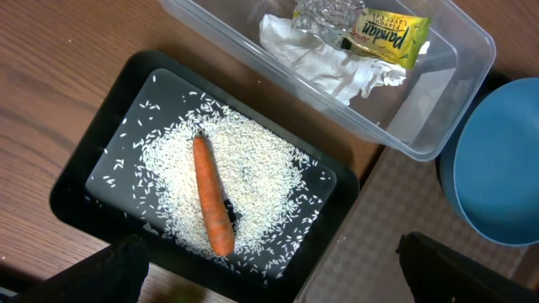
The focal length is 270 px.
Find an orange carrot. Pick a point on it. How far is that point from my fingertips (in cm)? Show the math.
Where the fingertips would meet: at (268, 248), depth ≈ 9.5 cm
Orange carrot: at (217, 224), depth ≈ 29.2 cm
Forward = object depth - fingertip depth = 29.2 - 9.5 = 19.7 cm
Right of the fingertips ≈ -5.6 cm
Down from the fingertips ≈ 4.4 cm
Straight-line distance = sqrt(forward^2 + right^2 + down^2) = sqrt(19.7^2 + (-5.6)^2 + 4.4^2) = 20.9 cm
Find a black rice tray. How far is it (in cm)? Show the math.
Location: (107, 194)
Edges: (91, 124), (319, 259)
Apparent span = sqrt((319 - 91)^2 + (259 - 124)^2) = 265 px
True span ≈ 28.2 cm
Depth = focal length * true span / apparent span = 270 * 28.2 / 265 = 28.7 cm
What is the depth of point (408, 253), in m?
0.091
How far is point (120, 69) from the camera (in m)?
0.288
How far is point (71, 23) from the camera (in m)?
0.277
